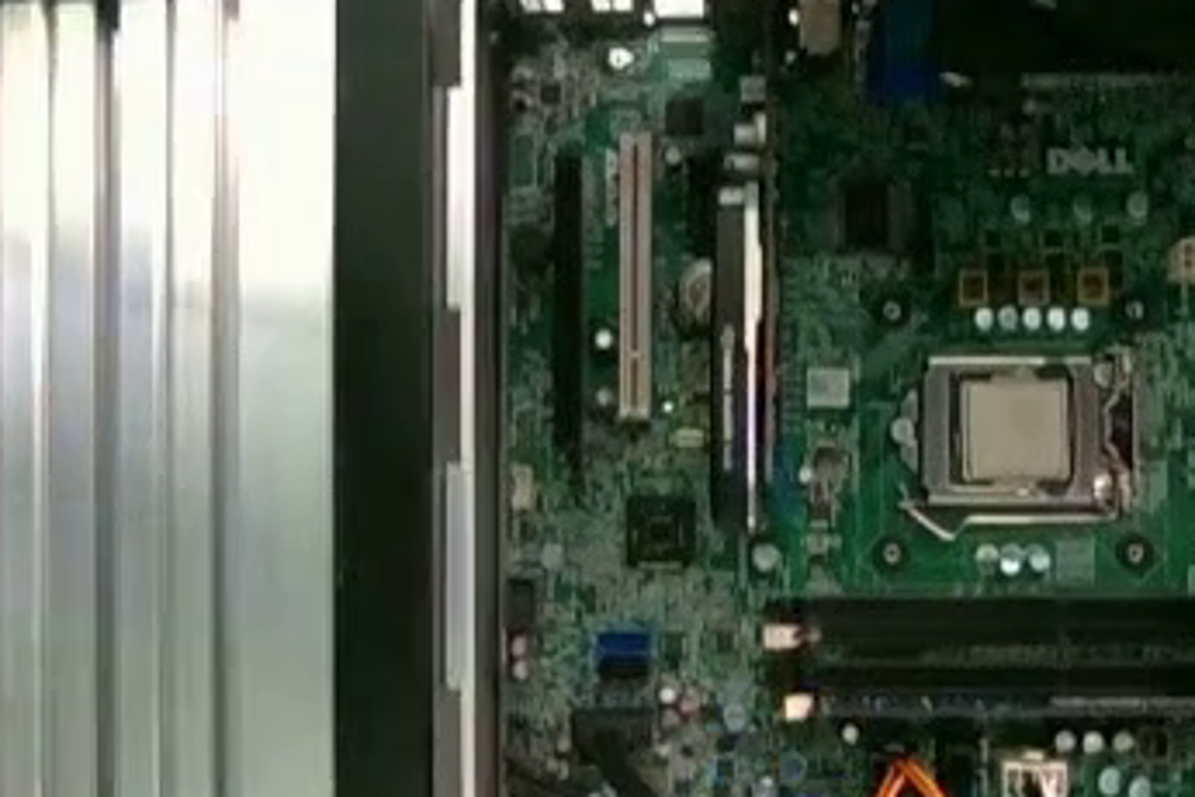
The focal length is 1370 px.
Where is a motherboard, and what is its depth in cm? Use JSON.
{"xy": [898, 386], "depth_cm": 42.1}
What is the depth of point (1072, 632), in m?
0.413
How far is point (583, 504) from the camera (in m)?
0.420
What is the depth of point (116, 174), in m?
0.444
